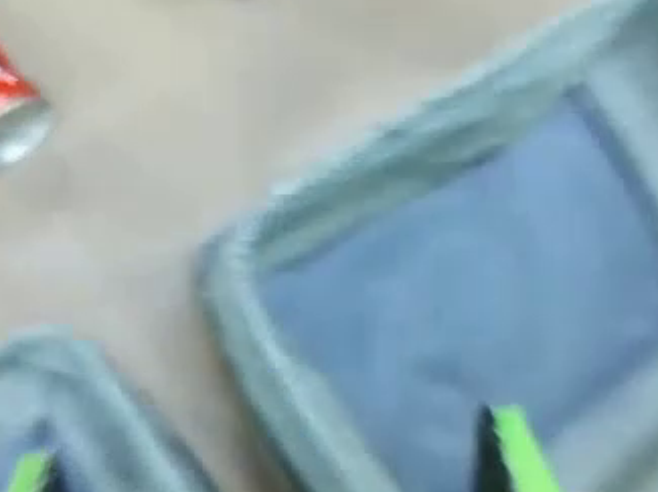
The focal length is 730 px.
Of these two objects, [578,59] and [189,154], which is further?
[189,154]

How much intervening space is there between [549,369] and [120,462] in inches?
9.11

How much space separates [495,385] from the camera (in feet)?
1.253

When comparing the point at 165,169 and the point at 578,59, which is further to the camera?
the point at 165,169

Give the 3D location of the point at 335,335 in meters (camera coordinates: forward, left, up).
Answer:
(0.366, -0.003, -0.044)

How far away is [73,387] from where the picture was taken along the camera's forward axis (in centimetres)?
32.4

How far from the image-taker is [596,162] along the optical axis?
419 mm

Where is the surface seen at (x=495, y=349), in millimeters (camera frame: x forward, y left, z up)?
(386, -90, -55)

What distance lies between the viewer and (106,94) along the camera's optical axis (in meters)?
0.374

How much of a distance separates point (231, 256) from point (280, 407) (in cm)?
6.2

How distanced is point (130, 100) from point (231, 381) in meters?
0.157

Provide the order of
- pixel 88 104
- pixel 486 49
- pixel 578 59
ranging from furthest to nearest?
1. pixel 486 49
2. pixel 88 104
3. pixel 578 59

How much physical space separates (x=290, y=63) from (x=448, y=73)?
93 mm

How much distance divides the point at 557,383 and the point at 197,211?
0.710 feet

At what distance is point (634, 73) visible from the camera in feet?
1.293

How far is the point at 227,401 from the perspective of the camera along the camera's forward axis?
35.6 cm

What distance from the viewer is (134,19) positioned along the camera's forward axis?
0.386m

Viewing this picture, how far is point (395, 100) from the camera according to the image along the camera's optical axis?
0.407 meters

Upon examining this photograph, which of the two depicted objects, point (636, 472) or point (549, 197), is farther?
point (549, 197)

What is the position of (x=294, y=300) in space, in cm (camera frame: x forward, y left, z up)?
(36.5, 1.7, -2.7)

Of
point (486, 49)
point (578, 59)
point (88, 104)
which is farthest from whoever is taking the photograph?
point (486, 49)

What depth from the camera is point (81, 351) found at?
275 mm

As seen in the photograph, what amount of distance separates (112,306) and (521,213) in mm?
226
